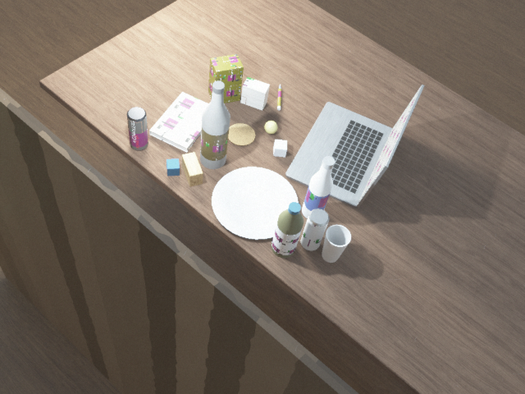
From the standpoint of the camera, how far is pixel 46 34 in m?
3.191

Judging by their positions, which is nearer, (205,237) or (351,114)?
(351,114)

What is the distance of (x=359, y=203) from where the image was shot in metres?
1.696

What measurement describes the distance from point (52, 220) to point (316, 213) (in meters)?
0.637

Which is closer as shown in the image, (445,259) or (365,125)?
(445,259)

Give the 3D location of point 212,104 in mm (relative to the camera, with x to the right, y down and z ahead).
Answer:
(-129, -239, 1561)

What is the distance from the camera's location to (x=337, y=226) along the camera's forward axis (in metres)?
1.559

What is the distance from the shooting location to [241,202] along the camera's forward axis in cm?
168.4

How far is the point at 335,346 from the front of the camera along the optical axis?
7.809 feet

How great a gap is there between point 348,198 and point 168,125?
22.53 inches

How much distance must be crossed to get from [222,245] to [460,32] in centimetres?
207.2

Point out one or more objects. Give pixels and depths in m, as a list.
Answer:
- bottle (287, 231): 1.493 m
- can (314, 229): 1.533 m

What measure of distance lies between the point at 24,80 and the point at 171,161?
165.5 centimetres

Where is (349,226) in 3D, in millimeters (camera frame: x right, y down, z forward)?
(242, 84, 1683)

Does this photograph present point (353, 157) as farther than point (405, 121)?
Yes

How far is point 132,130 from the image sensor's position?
5.498ft

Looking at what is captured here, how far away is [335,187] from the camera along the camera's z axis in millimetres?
1742

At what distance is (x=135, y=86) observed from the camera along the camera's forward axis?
189.3 cm
